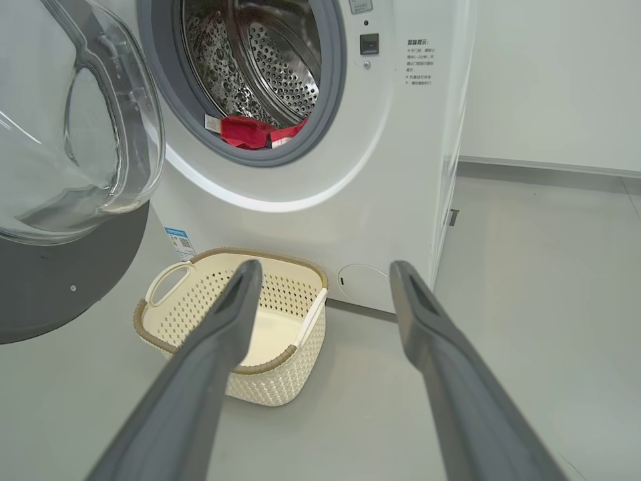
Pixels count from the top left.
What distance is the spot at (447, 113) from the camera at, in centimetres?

40.6

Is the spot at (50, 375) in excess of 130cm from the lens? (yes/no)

no

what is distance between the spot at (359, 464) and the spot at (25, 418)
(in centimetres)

59.2

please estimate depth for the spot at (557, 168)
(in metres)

0.959

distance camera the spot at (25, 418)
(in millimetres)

527

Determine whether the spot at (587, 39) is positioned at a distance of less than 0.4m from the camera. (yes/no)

no

